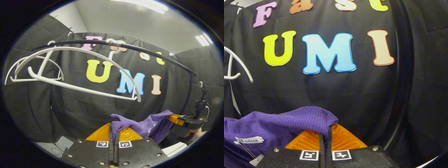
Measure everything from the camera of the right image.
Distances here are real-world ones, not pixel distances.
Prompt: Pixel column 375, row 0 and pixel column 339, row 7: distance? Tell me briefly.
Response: About 14.9 in, straight-line.

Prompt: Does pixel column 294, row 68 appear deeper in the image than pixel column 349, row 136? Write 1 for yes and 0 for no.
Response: 1

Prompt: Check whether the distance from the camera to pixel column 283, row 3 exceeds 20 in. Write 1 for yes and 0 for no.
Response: 1

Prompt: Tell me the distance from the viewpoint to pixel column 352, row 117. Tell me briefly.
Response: About 29.9 in from the camera.

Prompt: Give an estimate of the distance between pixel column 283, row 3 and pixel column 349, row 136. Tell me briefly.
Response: That's roughly 47.8 in.

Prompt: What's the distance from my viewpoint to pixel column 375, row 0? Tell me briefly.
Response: Maybe 26.2 in.

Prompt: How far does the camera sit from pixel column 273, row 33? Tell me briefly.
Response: Looks like 28.4 in.

